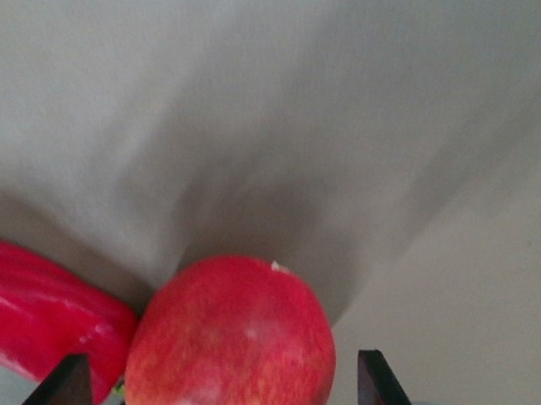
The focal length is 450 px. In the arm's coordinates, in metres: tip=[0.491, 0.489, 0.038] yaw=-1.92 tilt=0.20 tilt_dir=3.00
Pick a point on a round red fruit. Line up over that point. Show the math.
Round red fruit: pixel (228, 363)
Going straight down, the gripper lands at: (224, 359)
Offset right in the image ~ 0.001 m
Offset up in the image ~ 0.020 m
Image right, in the arm's axes = (cos(yaw), sin(yaw)) = (cos(-1.92), sin(-1.92)) = (-0.342, -0.940)
Image up, in the arm's axes = (-sin(yaw), cos(yaw)) = (0.940, -0.342)
Move = offset right * image right + offset up * image up = 0.001 * (-0.342, -0.940) + 0.020 * (0.940, -0.342) = (0.018, -0.008) m
Goal = tip + move = (0.491, 0.489) + (0.018, -0.008) = (0.509, 0.481) m
Length of the move = sqrt(0.018**2 + (-0.008)**2) = 0.01970 m
Lined up before moving (within 0.02 m)? 0.01970 < 0.02, so yes
